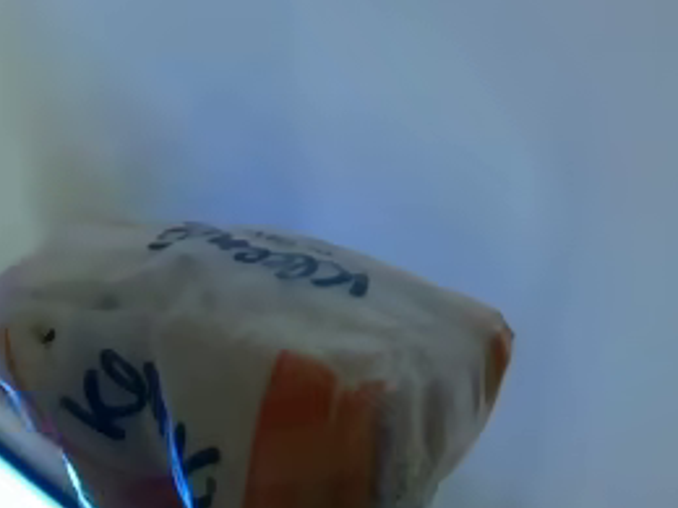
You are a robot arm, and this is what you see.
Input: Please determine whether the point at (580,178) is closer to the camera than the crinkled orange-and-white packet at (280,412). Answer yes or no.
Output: no
